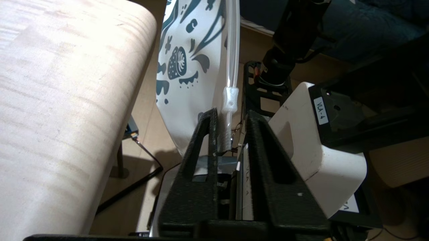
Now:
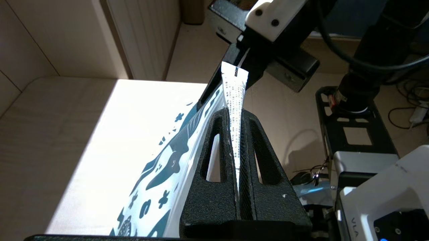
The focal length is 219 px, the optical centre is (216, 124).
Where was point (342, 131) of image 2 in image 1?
[258, 99]
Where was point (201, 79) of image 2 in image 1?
hidden
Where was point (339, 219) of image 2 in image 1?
[238, 169]
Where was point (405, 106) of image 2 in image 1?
hidden
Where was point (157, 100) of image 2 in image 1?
out of view
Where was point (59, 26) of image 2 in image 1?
out of view
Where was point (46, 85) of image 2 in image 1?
out of view
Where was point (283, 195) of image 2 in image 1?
on the gripper
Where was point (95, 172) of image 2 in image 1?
out of view
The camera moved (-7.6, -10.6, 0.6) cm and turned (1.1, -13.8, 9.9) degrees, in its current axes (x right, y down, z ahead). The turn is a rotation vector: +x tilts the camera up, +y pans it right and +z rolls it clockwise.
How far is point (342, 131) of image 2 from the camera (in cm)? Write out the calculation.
Same point in image 1: (258, 99)
Lens distortion: small
With the camera's turn undone = (258, 99) rotated by (-1.1, 13.8, -9.9) degrees = (311, 89)
Disparity in y = 89 - 131 = -42 px
Pixels from centre = 89 - 124 = -35 px
Depth = (focal length · move down - pixels from centre · move ahead) / disparity = (219 · (-10.6) - (-35) · 0.6) / (-42) = (-2321.4 - (-21)) / (-42) = -2300.4 / (-42) = 54.8 cm
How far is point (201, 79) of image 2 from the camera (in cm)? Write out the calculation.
Same point in image 1: hidden, so can't triangulate
Depth by eye ≈ 146.5 cm
